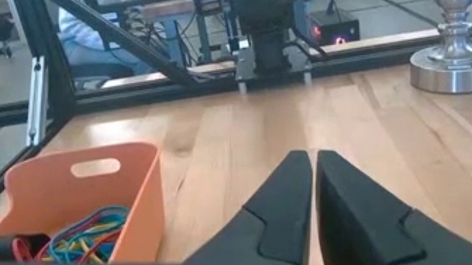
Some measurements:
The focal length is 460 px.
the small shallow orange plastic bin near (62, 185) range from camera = 407 millimeters
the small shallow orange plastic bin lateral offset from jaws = 193 millimeters left
